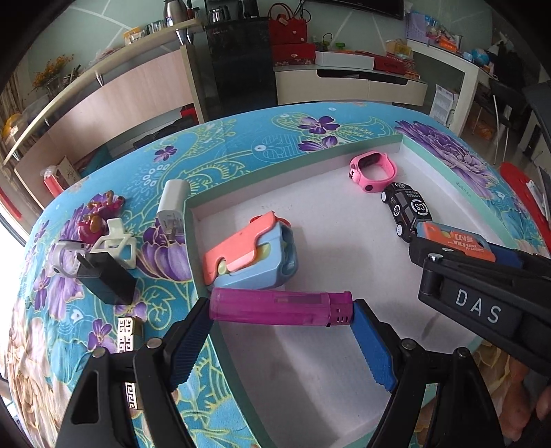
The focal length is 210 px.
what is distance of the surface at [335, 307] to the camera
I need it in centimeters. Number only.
10.9
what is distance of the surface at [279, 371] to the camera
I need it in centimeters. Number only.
12.5
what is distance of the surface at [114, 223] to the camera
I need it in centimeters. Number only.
17.7
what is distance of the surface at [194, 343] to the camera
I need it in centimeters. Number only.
8.2
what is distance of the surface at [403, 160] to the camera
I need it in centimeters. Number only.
24.2
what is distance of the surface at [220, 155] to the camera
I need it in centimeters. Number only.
26.2
